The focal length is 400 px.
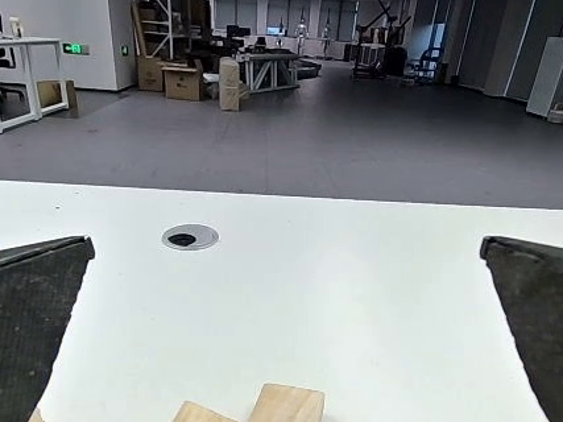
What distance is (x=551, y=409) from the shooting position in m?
0.07

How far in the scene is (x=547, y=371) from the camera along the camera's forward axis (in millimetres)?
70

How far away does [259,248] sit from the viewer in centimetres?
41.3

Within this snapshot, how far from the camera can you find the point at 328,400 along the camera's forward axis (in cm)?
24.6

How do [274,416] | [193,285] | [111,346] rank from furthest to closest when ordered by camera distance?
[193,285], [111,346], [274,416]

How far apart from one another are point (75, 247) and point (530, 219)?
1.870 ft

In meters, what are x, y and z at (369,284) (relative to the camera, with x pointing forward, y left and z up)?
(0.365, -0.081, -0.068)

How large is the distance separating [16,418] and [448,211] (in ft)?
1.76

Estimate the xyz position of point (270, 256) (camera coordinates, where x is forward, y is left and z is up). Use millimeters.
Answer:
(400, 11, -46)

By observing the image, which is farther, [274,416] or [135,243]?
[135,243]

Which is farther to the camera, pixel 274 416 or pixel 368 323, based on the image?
pixel 368 323

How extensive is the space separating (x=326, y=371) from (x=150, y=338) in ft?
0.41

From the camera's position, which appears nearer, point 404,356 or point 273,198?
point 404,356

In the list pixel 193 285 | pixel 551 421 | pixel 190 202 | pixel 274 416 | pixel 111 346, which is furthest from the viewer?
pixel 190 202

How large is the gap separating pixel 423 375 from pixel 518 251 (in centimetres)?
22.0

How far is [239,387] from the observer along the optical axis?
0.25 meters

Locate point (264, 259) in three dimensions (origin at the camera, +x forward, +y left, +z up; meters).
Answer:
(0.397, 0.017, -0.048)

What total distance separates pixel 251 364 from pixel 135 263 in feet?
0.55

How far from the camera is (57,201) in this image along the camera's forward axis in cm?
48.7

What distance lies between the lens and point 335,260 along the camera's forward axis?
1.318 feet

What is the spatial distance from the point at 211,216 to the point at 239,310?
17.8 centimetres

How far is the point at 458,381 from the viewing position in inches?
10.45

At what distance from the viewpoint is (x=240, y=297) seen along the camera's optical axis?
1.106ft
